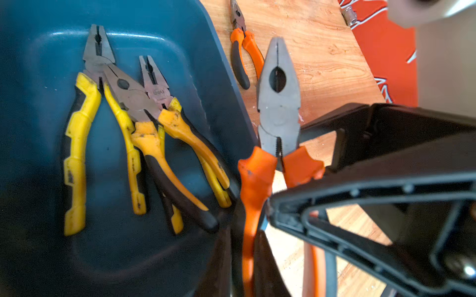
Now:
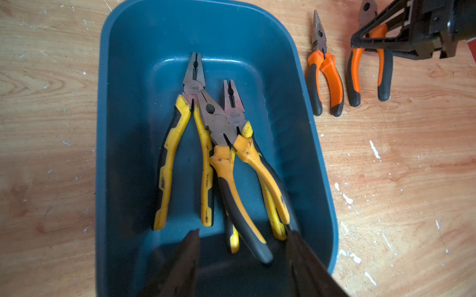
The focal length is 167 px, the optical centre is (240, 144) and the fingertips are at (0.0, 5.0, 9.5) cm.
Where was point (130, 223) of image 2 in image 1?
[21, 233]
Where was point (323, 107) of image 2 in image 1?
[251, 81]
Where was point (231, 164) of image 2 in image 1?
[158, 140]
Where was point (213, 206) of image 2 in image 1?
[146, 191]
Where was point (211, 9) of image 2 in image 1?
out of view
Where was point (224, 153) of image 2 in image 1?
[147, 128]
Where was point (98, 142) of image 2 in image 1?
out of view
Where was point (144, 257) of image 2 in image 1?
[55, 270]
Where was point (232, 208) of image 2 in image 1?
[166, 185]
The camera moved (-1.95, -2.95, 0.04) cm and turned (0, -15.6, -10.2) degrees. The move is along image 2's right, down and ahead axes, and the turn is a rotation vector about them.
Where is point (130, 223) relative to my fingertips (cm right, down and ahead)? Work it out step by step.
Same point in image 1: (21, 233)
Lens distortion: small
Corrected for the turn = (21, 233) rotated by (0, 15.6, 10.2) degrees = (106, 184)
Shift in y = 184 - 223 = -39 px
Pixels from centre = 184 - 144 = 40 px
Depth = (focal length * move down - pixels from centre * move ahead) / shift = (167 * (-2.95) - 40 * 0.04) / (-39) = (-492.65 - 1.6) / (-39) = -494.25 / (-39) = 12.7 cm
Right of the camera ≈ -8.4 cm
Down from the camera ≈ 5.7 cm
Offset = (right, down, depth) - fingertips = (-8.4, 5.7, 12.7) - (0.0, 5.0, 9.5) = (-8.4, 0.7, 3.2) cm
Between the fingers? no
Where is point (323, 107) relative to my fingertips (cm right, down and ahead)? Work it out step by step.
Same point in image 1: (251, 81)
Lens distortion: small, but non-square pixels can throw off triangulation
Depth by eye ≈ 24.0 cm
Right of the camera ≈ 12.0 cm
Down from the camera ≈ -5.0 cm
Offset = (right, down, depth) - fingertips = (12.0, -5.0, 24.0) - (0.0, 5.0, 9.5) = (12.0, -10.0, 14.5) cm
Between the fingers? no
